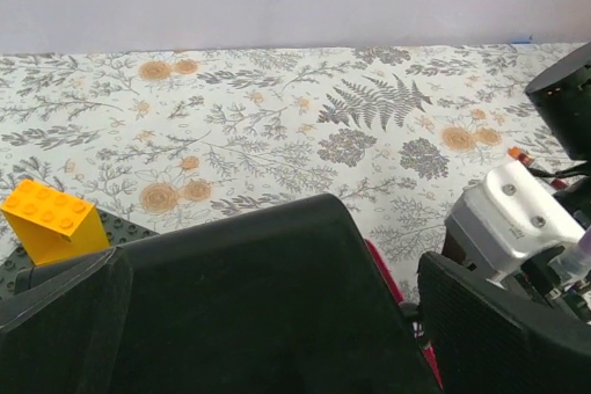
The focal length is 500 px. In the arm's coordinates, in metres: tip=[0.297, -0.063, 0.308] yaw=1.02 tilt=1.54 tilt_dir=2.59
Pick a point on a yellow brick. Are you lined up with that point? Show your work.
Yellow brick: at (51, 219)
Spot straight below the gripper: (256, 380)
Gap right in the picture ≈ -0.155 m
Gap up in the picture ≈ 0.137 m
Picture right, in the arm's axes = (cos(yaw), sin(yaw)) = (cos(1.02), sin(1.02)) = (0.523, 0.852)
Picture up, in the arm's axes = (-sin(yaw), cos(yaw)) = (-0.852, 0.523)
Move = gap right × picture right + gap up × picture up = -0.155 × (0.523, 0.852) + 0.137 × (-0.852, 0.523) = (-0.198, -0.060) m
Target = tip + move = (0.297, -0.063) + (-0.198, -0.060) = (0.099, -0.123) m
Length of the move = √((-0.198)² + (-0.060)²) = 0.207 m
Lined up (within 0.02 m)? 0.207 ≥ 0.02, so no
